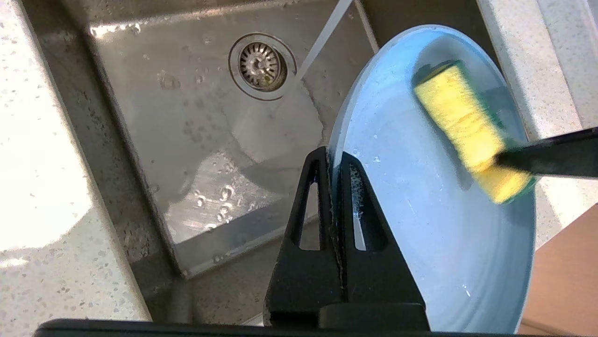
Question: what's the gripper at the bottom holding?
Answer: the edge of a light blue plate

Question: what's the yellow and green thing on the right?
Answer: it's a sponge.

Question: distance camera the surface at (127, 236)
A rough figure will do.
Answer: 25 cm.

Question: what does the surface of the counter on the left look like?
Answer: it's pale with small dark speckles all over.

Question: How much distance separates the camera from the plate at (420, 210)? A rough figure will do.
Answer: 19 cm.

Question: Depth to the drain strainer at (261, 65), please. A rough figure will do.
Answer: 50 cm.

